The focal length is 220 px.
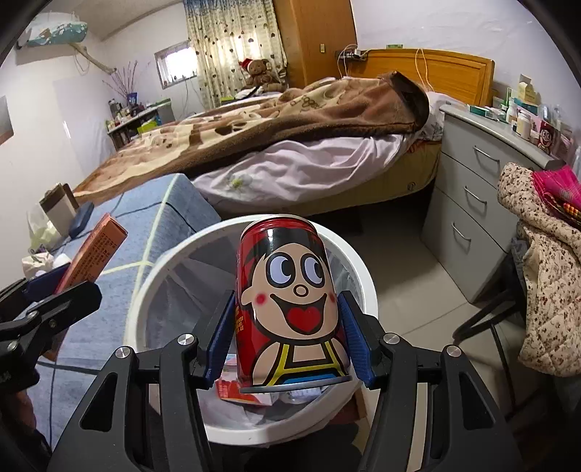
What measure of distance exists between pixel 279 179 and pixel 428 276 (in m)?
0.64

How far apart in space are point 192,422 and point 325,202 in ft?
2.05

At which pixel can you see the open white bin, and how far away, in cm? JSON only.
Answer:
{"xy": [152, 286], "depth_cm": 21.3}

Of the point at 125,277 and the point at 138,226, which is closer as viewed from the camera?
the point at 125,277

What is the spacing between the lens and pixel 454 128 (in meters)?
0.46

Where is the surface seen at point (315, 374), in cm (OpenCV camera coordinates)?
(1.1, 4.8, 7.0)

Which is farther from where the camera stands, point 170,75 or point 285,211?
point 170,75

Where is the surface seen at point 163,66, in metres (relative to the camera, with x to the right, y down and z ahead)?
(-1.416, -2.040, 1.726)

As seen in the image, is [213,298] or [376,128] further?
[376,128]

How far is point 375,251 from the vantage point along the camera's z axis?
2.726 ft

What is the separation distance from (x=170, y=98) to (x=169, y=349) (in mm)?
2909

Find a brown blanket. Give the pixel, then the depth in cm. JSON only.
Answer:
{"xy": [290, 120], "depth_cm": 59.0}

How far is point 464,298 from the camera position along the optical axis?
0.60 m

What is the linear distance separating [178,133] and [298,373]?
4.151ft

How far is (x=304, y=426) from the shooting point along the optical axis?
4.05 inches

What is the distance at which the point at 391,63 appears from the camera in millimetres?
972

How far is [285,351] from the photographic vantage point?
7.5cm

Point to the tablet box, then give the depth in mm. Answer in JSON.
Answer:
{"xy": [96, 254], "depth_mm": 98}

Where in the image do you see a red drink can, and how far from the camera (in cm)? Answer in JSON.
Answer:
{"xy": [290, 308], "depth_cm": 8.4}

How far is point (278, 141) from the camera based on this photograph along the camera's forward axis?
22.63 inches

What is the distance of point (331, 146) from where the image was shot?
22.20 inches
